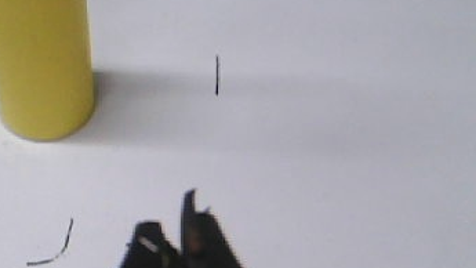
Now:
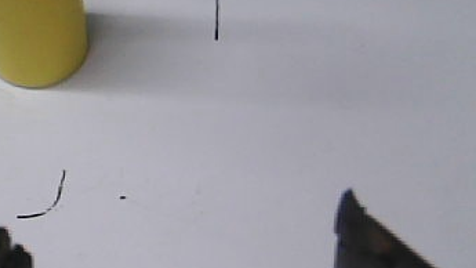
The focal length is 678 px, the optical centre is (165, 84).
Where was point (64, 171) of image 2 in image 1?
[71, 220]
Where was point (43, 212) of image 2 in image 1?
[51, 258]
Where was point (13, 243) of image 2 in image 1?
on the gripper
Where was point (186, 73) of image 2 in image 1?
[187, 128]
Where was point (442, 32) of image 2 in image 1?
[429, 89]
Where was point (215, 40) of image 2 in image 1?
[216, 95]
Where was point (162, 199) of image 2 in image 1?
hidden
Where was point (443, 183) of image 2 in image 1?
[434, 232]
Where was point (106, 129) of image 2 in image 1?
[111, 181]
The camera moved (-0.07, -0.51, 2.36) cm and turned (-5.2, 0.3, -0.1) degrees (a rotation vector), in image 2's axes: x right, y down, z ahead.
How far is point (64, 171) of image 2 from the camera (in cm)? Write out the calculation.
In image 1: (71, 220)
Lens distortion: small
Without the rotation = (71, 220) rotated by (5.2, -0.3, 0.1) degrees = (69, 157)
Disparity in y = 157 - 171 = -14 px
Pixels from centre = 157 - 84 = 73 px
Depth = (focal length · move down - pixels from centre · move ahead) / disparity = (678 · (-0.51) - 73 · 2.36) / (-14) = (-345.78 - 172.28) / (-14) = -518.06 / (-14) = 37.0 cm
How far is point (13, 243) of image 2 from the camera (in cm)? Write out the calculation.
In image 1: it moves with the camera, so can't triangulate
Estimated depth ≈ 10.2 cm
